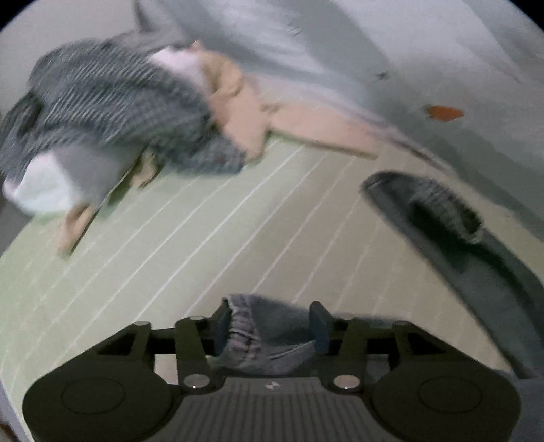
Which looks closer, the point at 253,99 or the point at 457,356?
the point at 457,356

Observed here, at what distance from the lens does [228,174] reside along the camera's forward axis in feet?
1.051

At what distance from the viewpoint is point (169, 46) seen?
285mm

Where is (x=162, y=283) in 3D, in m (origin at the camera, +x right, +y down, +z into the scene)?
(-0.110, 0.032, 0.240)

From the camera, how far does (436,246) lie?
10.90 inches

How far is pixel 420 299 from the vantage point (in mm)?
245

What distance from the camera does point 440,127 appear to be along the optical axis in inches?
12.48

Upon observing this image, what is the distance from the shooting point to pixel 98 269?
0.240 m

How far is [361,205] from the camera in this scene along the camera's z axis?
1.011 feet

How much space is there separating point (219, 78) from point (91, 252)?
0.343 meters

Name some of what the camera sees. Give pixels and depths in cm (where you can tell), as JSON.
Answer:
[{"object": "green gridded mat", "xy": [203, 238], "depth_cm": 27.0}, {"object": "beige garment", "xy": [306, 129], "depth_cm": 37.0}, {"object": "jeans", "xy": [265, 340]}]

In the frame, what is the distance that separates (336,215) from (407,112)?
247 millimetres

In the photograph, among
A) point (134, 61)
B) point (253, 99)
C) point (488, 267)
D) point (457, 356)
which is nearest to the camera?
point (457, 356)

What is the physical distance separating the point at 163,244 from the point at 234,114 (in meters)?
0.220

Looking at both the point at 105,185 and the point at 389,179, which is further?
the point at 389,179

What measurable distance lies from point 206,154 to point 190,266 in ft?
0.488

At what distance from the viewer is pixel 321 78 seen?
403 mm

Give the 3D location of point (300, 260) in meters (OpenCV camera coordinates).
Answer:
(0.029, 0.009, 0.262)
